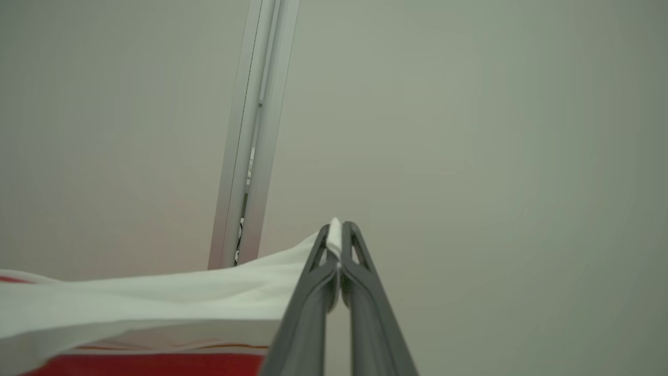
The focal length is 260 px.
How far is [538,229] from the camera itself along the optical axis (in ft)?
1.23

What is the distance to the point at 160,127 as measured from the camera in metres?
0.39

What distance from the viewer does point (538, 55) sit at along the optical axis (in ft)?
1.21

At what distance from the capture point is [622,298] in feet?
1.26

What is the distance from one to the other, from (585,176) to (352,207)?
34.5 cm

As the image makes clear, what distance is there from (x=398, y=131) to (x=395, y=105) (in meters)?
0.04

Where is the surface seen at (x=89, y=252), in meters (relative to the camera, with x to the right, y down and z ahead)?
(-0.372, 0.097, 0.390)

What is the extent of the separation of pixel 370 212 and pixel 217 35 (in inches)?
13.88

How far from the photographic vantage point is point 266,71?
40.1cm

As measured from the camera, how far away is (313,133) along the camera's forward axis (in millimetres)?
377

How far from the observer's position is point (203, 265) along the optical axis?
399 mm

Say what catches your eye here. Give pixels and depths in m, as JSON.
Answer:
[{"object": "grey metal post", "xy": [248, 128], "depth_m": 0.401}]

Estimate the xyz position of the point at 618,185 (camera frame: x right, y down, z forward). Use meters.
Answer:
(0.424, -0.003, 0.375)

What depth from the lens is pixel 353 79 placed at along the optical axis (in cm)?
37.6

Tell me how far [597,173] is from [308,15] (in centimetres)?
48.9
